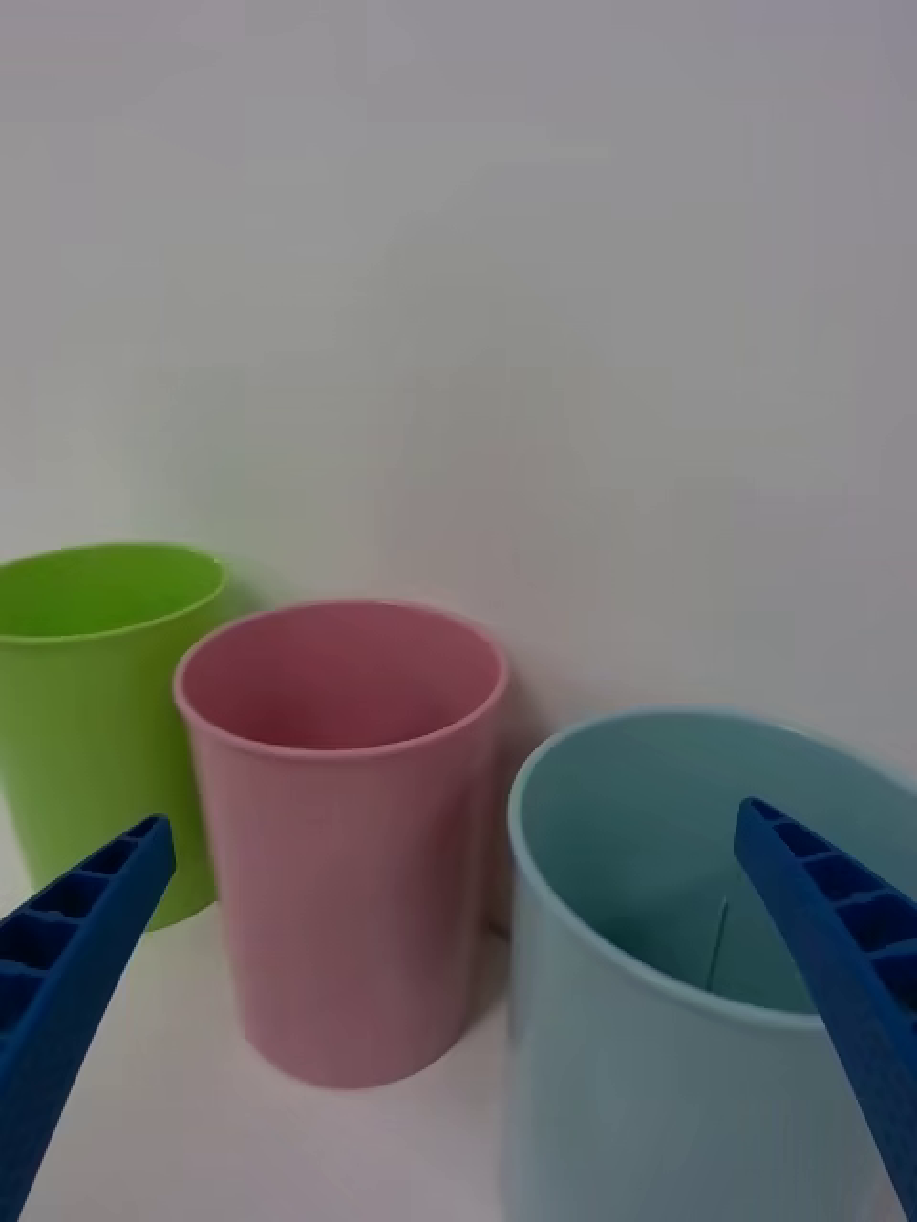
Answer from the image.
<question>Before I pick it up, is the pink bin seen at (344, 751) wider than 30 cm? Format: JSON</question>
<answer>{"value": false}</answer>
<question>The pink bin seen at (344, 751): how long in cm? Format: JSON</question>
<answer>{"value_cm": 26.6}</answer>
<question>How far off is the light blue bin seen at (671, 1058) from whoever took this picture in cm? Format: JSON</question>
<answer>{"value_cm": 22.0}</answer>
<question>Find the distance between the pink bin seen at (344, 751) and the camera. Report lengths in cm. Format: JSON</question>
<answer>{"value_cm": 31.0}</answer>
